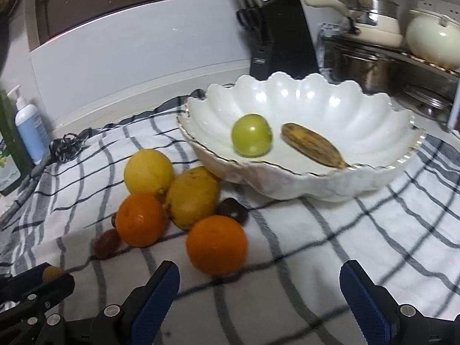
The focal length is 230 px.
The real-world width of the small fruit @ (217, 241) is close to 44 millimetres.
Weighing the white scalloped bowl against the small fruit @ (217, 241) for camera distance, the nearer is the small fruit.
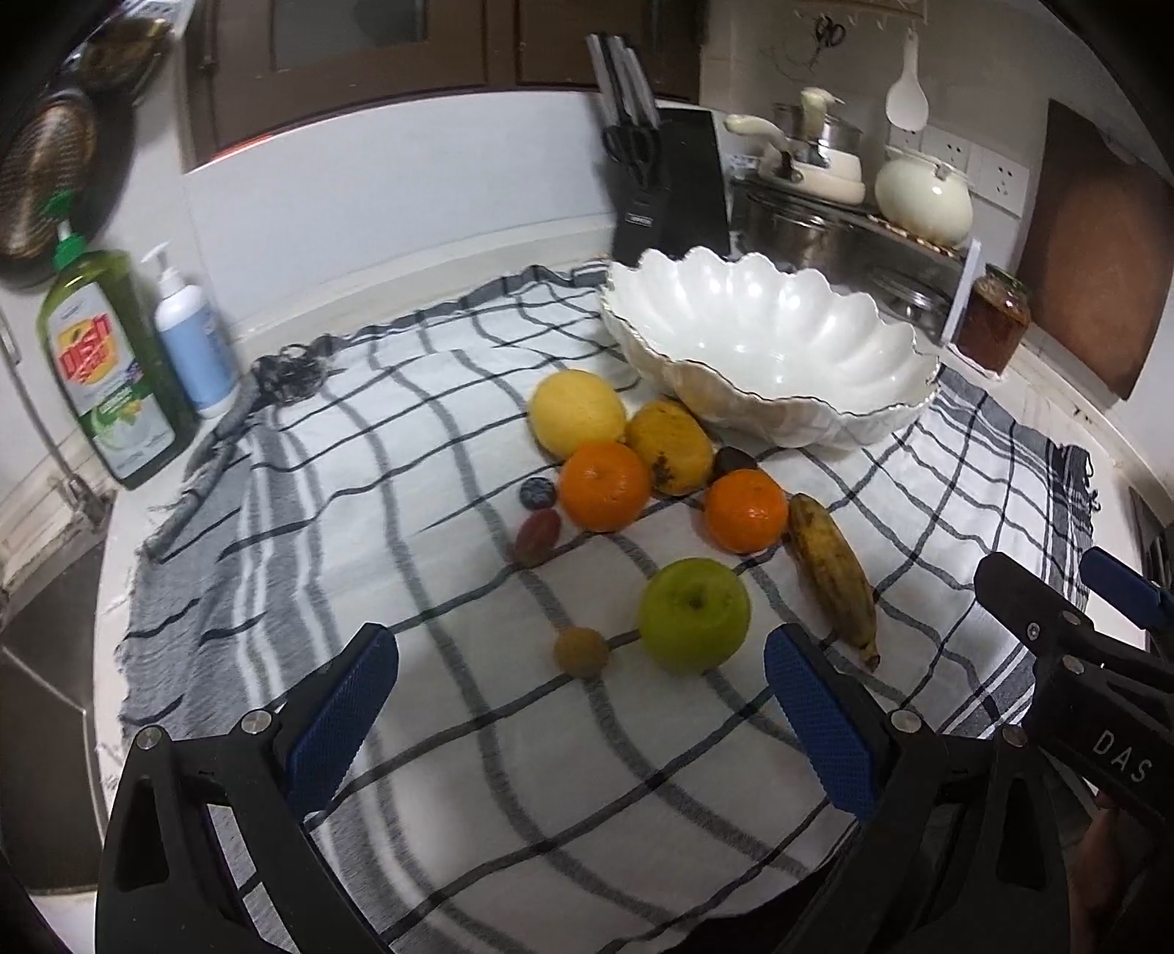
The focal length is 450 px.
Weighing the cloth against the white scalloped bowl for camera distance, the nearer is the cloth.
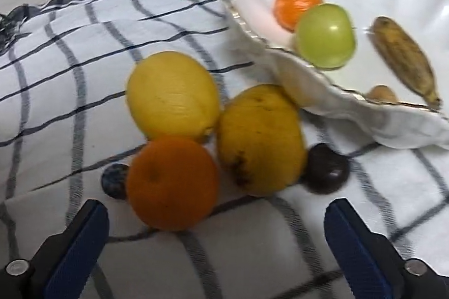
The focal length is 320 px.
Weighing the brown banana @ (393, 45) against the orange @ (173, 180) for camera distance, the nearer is the orange.
